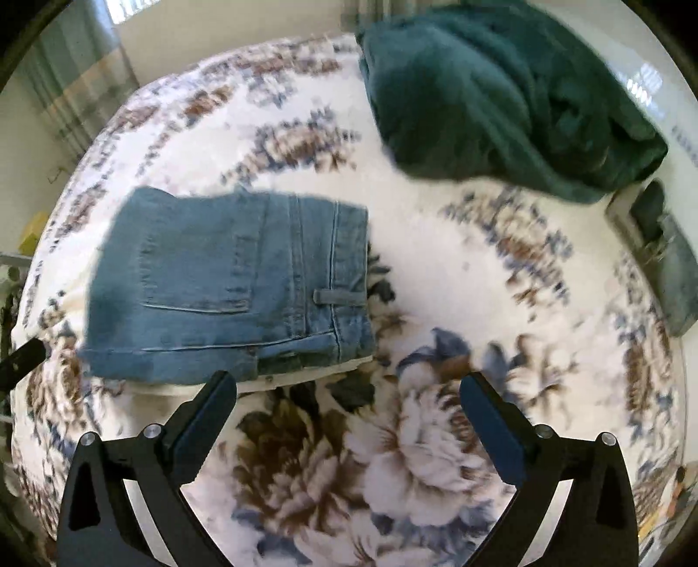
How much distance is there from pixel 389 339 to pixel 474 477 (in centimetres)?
19.7

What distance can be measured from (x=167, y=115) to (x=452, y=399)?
980 millimetres

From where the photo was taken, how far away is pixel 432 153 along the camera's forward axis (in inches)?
14.72

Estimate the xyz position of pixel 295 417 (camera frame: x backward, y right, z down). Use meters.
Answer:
(-0.265, -0.053, 0.129)

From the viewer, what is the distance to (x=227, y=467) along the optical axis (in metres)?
0.241

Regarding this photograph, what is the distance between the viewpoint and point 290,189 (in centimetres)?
38.2

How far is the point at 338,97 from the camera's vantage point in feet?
1.639

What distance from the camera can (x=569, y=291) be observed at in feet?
1.030

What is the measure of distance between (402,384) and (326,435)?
98mm

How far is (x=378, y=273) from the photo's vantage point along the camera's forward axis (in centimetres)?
32.8

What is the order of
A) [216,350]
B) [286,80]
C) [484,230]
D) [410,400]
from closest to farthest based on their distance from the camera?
[216,350], [410,400], [484,230], [286,80]

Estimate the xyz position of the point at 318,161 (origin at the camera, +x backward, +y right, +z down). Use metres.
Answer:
(-0.406, -0.045, -0.224)

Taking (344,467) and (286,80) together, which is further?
(286,80)

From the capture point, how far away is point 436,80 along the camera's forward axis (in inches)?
11.58

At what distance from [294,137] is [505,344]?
19.17 inches

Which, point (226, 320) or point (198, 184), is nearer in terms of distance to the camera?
point (226, 320)

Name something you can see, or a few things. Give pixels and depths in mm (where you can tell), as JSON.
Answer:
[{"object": "floral blanket", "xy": [436, 262], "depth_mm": 334}, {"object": "green throw", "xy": [502, 100], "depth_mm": 311}, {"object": "pants", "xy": [227, 284]}]

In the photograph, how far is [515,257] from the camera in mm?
335
